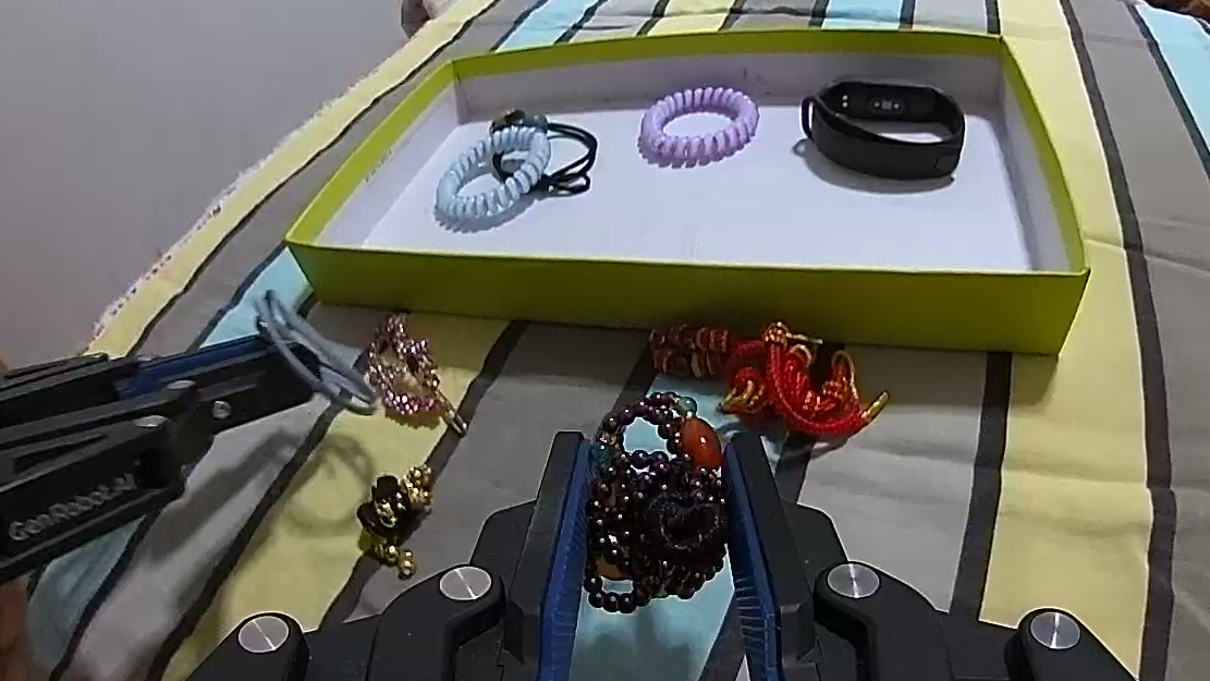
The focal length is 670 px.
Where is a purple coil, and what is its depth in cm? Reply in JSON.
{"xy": [731, 104], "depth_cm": 29.0}
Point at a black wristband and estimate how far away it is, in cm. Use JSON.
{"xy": [894, 104], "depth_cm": 25.9}
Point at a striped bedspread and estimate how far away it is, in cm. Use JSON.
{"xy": [1197, 482], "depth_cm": 13.1}
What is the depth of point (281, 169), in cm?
35.4
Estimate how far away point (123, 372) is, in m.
0.16
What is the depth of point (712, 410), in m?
0.19
